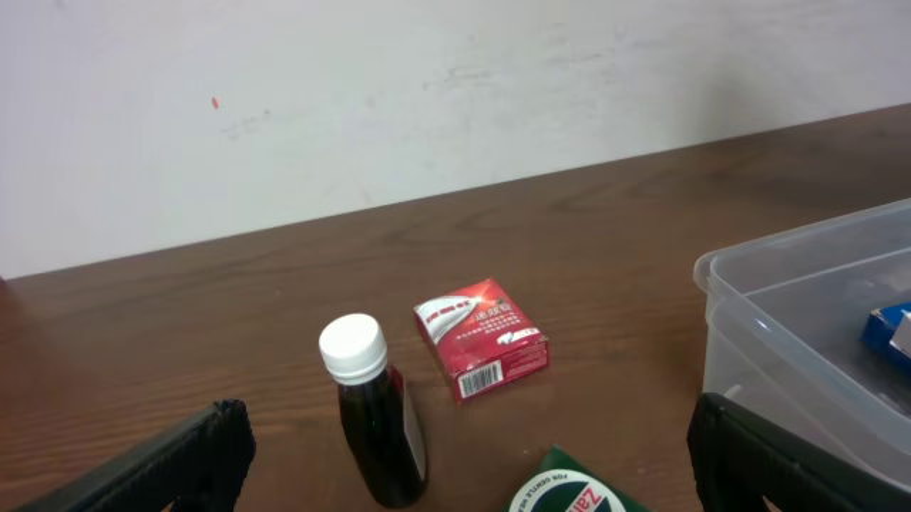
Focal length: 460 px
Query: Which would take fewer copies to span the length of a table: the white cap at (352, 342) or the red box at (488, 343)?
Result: The red box
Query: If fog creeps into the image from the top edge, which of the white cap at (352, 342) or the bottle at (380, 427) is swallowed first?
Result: The white cap
